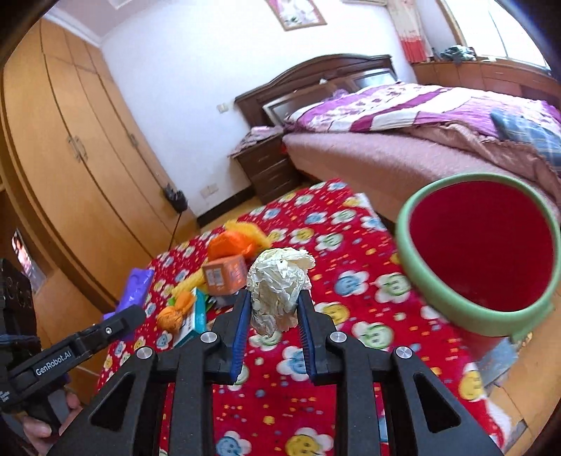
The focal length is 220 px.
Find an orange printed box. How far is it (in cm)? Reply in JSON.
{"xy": [224, 274], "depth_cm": 27.0}
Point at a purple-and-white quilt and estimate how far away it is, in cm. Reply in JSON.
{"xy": [322, 116], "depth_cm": 141.8}
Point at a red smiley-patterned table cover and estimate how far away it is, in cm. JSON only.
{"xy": [273, 412], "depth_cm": 15.0}
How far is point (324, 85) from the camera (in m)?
1.73
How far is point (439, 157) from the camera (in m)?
0.51
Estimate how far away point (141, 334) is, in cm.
31.9
